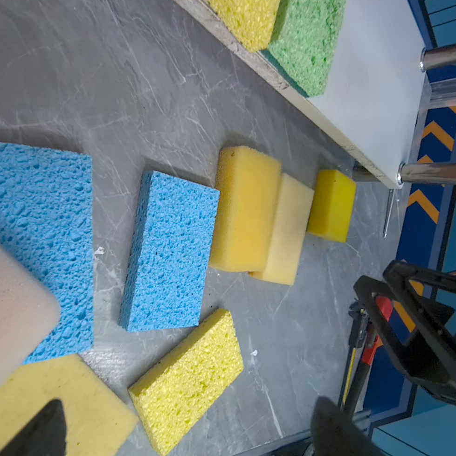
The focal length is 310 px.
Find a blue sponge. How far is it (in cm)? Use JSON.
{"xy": [177, 205], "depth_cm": 26.1}
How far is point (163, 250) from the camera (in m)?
0.26
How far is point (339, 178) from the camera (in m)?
0.42
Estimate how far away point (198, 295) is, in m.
0.29
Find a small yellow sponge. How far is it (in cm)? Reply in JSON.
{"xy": [177, 390], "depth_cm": 28.9}
